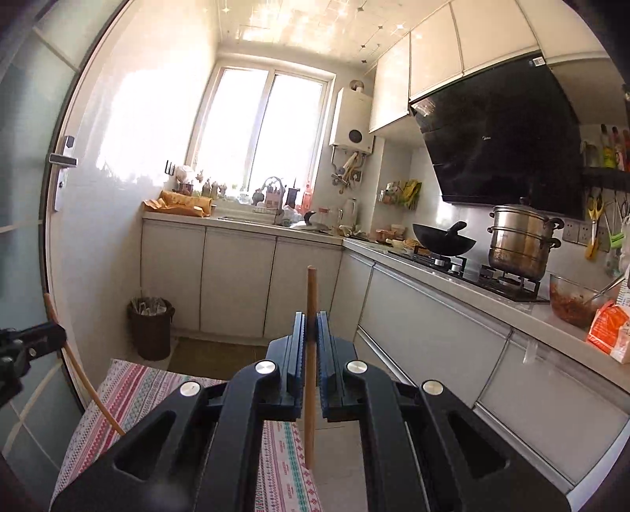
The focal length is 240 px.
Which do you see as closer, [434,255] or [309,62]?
[434,255]

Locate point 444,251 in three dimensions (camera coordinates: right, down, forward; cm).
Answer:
(58.6, -3.9, 94.5)

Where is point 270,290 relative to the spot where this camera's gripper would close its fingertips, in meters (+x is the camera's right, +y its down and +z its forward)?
(-0.236, 0.137, 1.271)

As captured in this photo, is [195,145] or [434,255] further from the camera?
[195,145]

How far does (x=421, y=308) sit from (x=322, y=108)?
6.191 feet

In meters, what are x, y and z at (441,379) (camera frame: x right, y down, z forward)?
(0.390, 0.353, 0.582)

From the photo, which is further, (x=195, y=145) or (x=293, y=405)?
(x=195, y=145)

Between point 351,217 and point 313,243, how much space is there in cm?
60.0

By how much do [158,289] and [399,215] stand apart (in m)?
1.729

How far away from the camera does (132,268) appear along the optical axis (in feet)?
3.500

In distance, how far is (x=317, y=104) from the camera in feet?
6.052

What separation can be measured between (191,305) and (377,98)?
1893 mm

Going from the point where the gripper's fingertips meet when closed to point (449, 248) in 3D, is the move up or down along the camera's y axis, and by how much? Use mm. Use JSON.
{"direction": "up", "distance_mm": 88}

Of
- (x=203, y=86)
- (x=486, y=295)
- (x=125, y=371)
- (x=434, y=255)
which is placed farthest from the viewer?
(x=203, y=86)

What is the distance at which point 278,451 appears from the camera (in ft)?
1.533

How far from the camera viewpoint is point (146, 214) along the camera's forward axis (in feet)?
3.636

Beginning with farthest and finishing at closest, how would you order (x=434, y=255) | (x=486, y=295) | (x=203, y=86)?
(x=203, y=86), (x=434, y=255), (x=486, y=295)

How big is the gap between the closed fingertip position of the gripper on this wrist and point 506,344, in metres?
0.556

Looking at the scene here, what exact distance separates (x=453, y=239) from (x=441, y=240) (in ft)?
0.172

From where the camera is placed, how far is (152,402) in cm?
48.9

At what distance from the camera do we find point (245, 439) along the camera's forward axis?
48 mm

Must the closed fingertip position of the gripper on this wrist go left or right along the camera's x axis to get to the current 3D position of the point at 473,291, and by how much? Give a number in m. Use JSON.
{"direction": "right", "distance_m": 0.419}

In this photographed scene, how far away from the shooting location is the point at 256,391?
0.218 ft

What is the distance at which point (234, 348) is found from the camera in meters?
1.396

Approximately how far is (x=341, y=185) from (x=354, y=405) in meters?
1.965

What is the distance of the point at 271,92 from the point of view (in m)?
1.741

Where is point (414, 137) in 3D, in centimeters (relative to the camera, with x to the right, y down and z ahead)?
(70.6, -84.2, 139.2)
